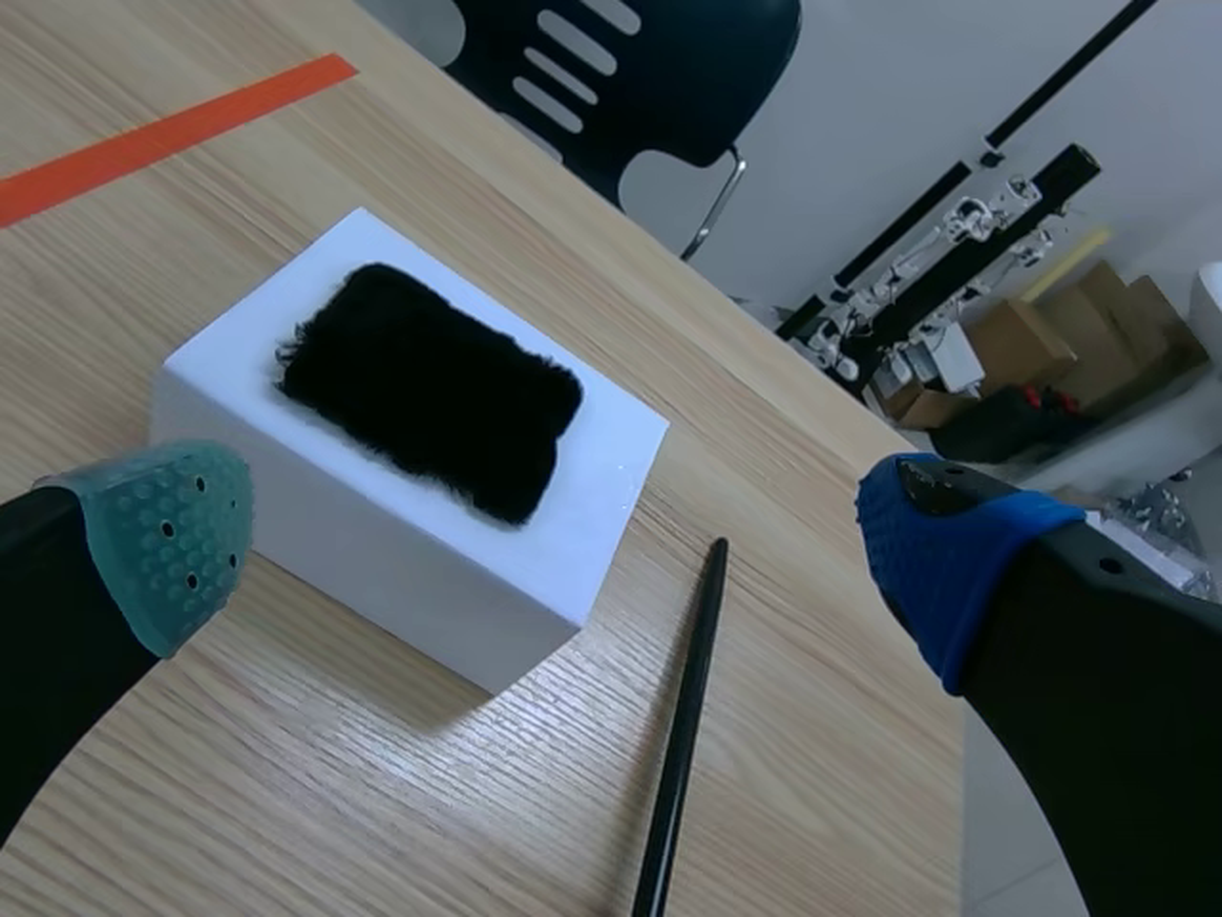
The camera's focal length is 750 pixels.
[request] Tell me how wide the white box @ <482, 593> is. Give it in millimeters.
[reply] 147 mm
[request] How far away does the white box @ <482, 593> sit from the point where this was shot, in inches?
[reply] 10 in
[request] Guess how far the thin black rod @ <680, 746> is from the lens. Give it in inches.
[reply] 12 in
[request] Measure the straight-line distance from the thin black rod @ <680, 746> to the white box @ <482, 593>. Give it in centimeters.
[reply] 12 cm
